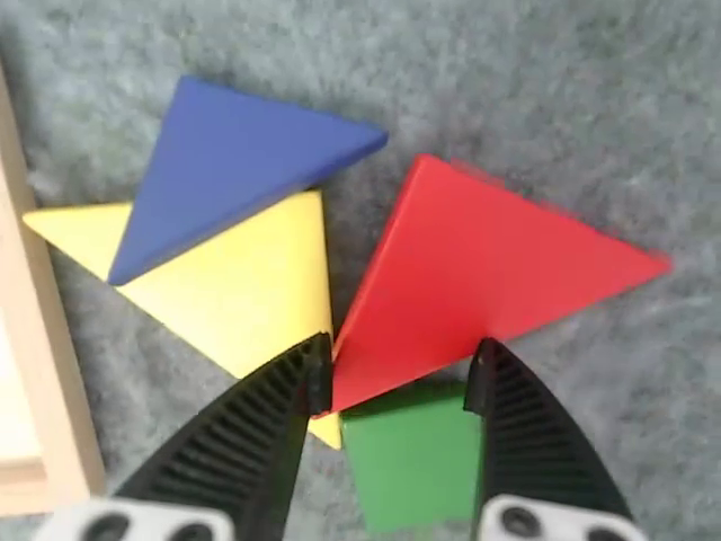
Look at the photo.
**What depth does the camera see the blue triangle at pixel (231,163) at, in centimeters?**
The camera is 11.4 centimeters from the blue triangle at pixel (231,163).

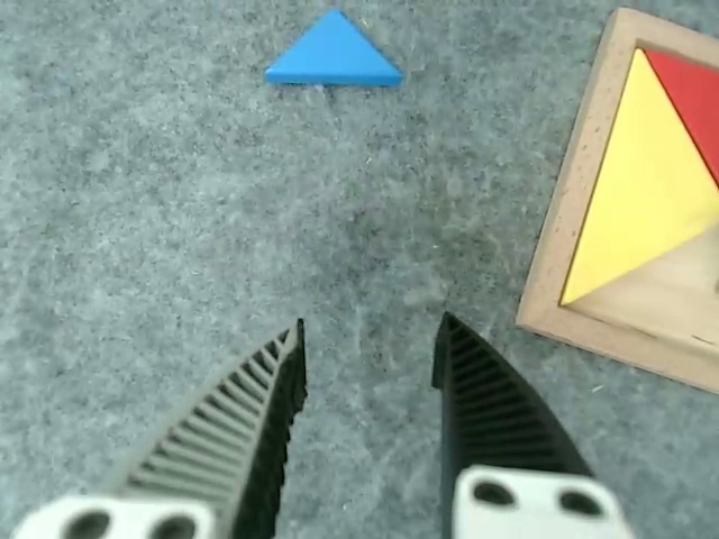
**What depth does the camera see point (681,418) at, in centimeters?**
The camera is 17.1 centimeters from point (681,418).

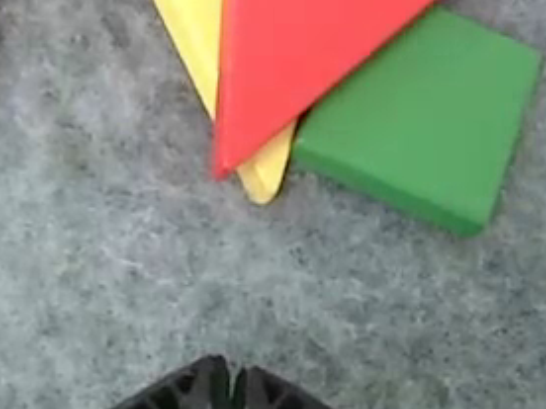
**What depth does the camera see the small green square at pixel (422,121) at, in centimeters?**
The camera is 15.6 centimeters from the small green square at pixel (422,121).

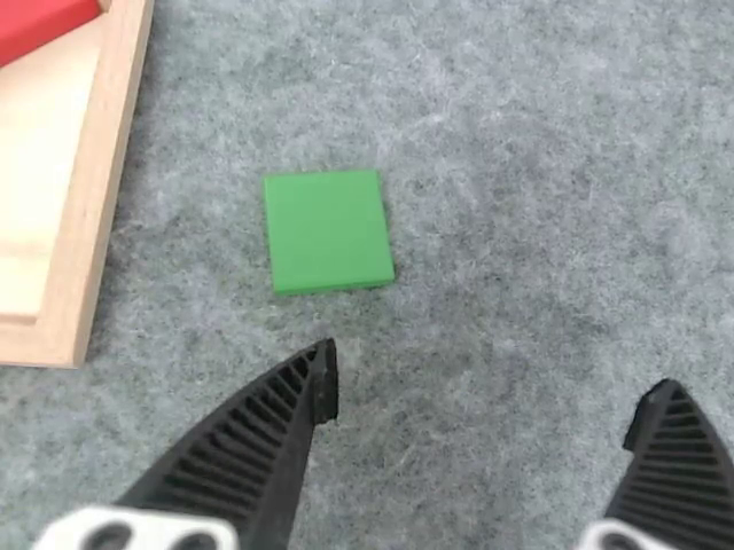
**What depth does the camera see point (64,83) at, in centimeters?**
The camera is 15.9 centimeters from point (64,83).

